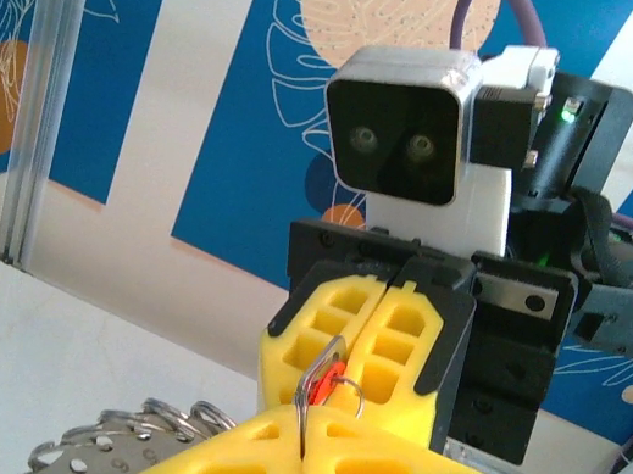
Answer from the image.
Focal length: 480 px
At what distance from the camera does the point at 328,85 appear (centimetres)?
14
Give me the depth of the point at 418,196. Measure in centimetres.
15
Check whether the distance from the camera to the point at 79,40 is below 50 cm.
No.
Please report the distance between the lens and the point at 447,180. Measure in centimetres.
15
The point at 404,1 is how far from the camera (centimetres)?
59
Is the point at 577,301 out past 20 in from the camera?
No.
